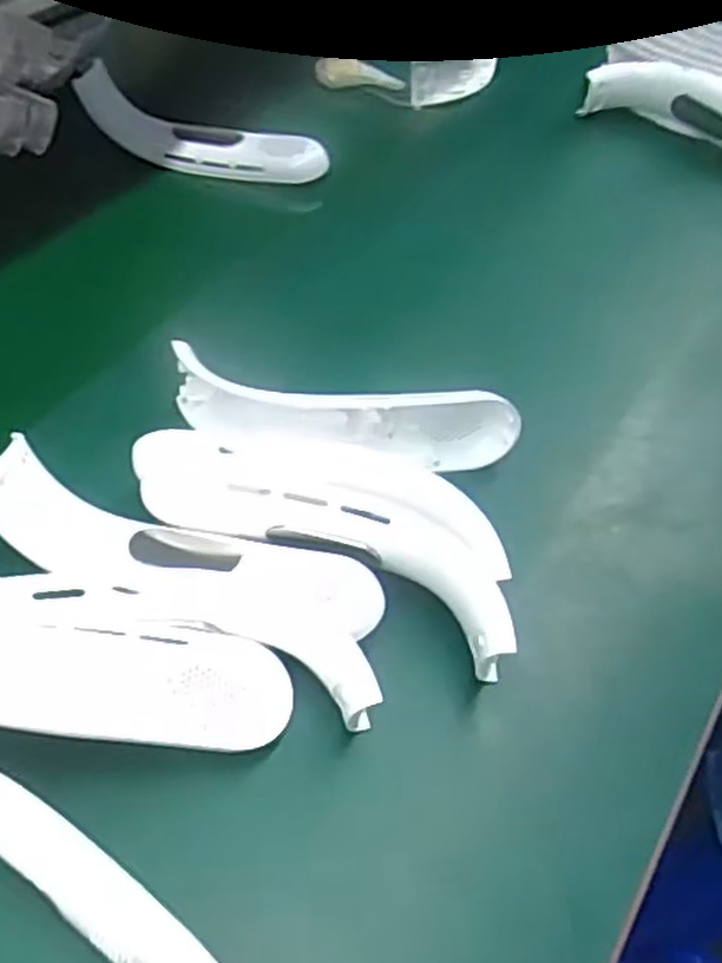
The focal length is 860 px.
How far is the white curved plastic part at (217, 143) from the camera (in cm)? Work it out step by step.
Edges: (72, 82), (325, 175)
Physical size ≈ 21.5 cm
Size in the image = √((325 - 72)² + (175 - 82)²) = 270 px
Distance from the camera = focal length · physical size / size in the image = 860 · 21.5 / 270 = 68.5 cm
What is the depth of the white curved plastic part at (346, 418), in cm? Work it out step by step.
Edges: (179, 385), (516, 442)
Physical size ≈ 19.4 cm
Size in the image = √((516 - 179)² + (442 - 385)²) = 342 px
Distance from the camera = focal length · physical size / size in the image = 860 · 19.4 / 342 = 48.8 cm
